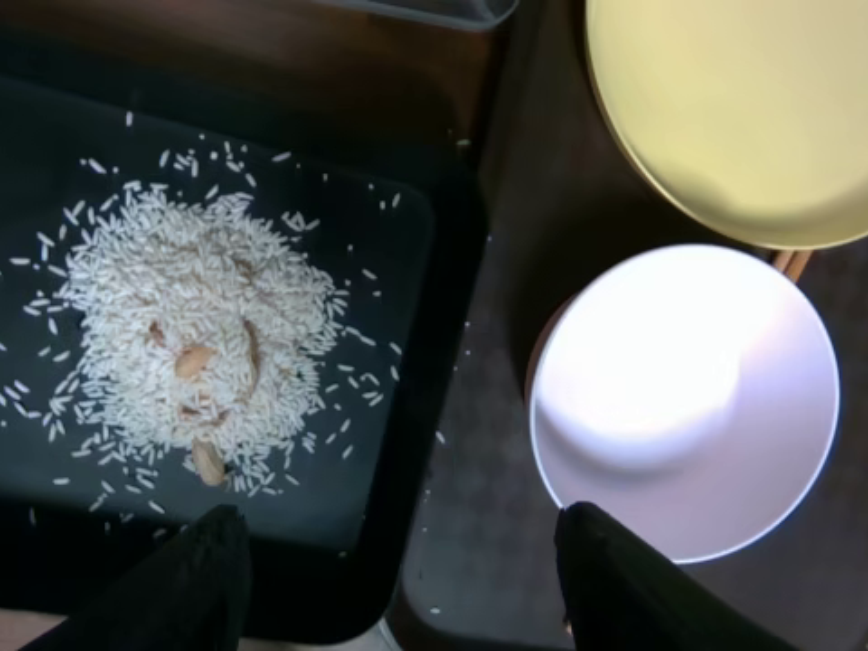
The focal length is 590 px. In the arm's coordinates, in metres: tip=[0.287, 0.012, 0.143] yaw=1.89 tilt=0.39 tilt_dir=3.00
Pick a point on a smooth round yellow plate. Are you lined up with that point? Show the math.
Smooth round yellow plate: at (785, 102)
Spot straight below the gripper: (331, 368)
Offset right in the image ≈ 0.197 m
Offset up in the image ≈ 0.115 m
Image right, in the arm's axes = (cos(yaw), sin(yaw)) = (cos(1.89), sin(1.89)) = (-0.314, 0.949)
Image up, in the arm's axes = (-sin(yaw), cos(yaw)) = (-0.949, -0.314)
Move = offset right · image right + offset up · image up = 0.197 · (-0.314, 0.949) + 0.115 · (-0.949, -0.314) = (-0.171, 0.151) m
New position = tip + move = (0.287, 0.012) + (-0.171, 0.151) = (0.116, 0.163) m
Length of the move = √((-0.171)² + 0.151²) = 0.228 m
Lined up (within 0.02 m)? 0.228 ≥ 0.02, so no
